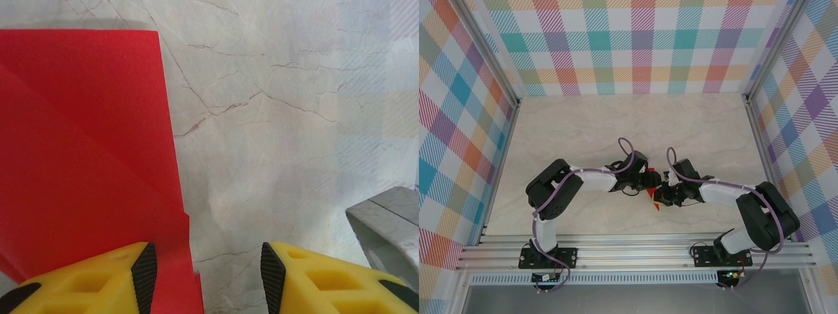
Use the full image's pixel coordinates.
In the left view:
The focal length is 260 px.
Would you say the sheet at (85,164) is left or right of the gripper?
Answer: left
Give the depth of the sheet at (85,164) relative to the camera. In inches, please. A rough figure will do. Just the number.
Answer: 3
